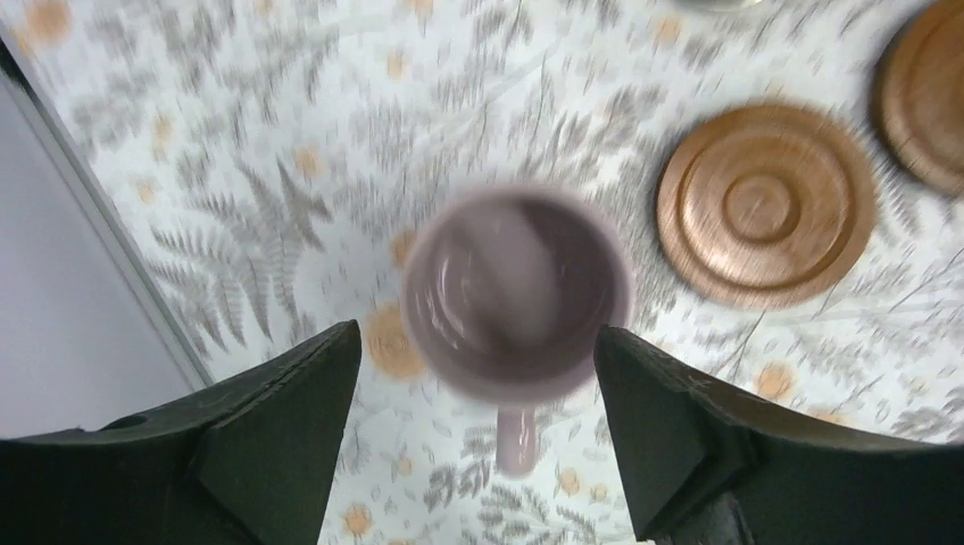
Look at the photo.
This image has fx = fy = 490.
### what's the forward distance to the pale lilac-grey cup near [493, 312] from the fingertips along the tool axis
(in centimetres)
Estimated 4.3cm.

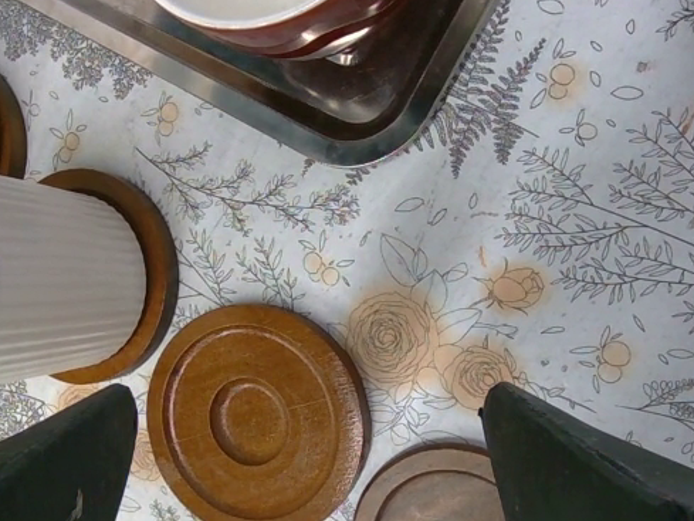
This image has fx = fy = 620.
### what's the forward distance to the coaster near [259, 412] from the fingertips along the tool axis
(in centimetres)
Estimated 6.8cm.

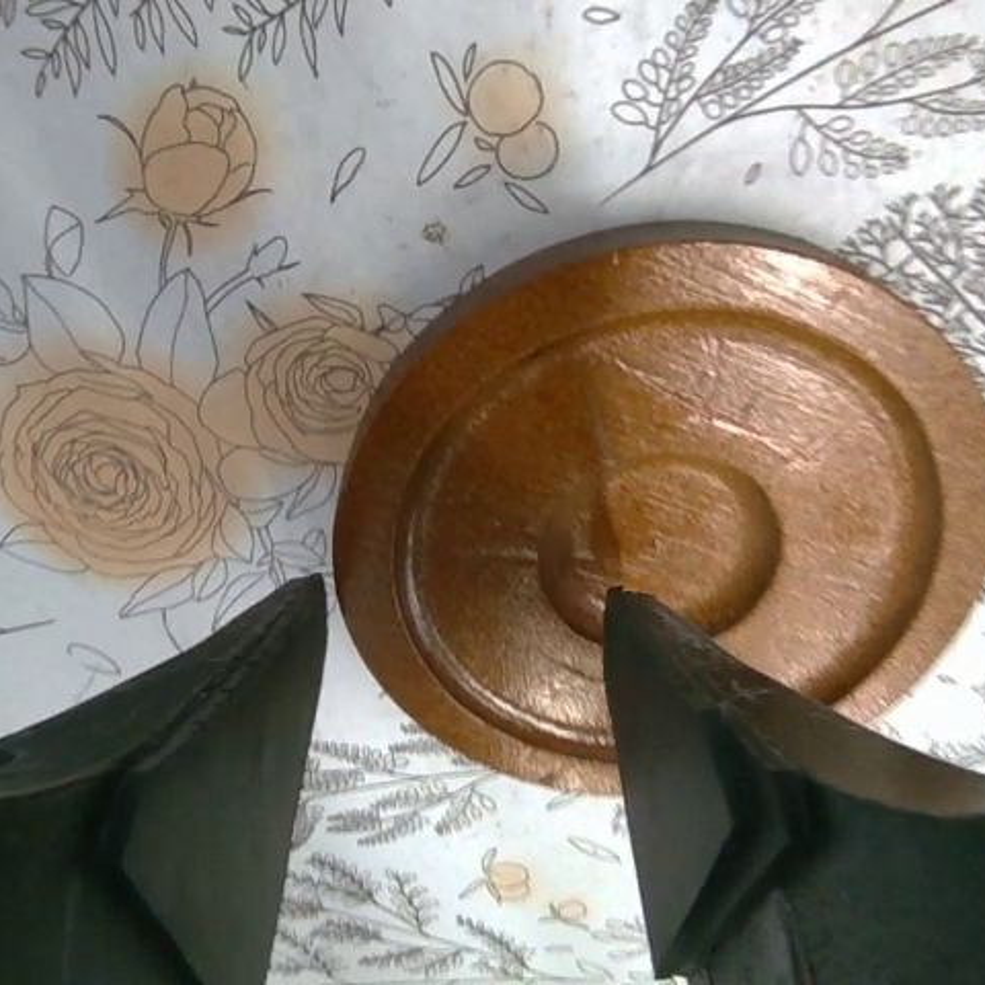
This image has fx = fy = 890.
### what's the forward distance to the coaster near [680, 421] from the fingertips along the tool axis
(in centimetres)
Estimated 1.6cm.

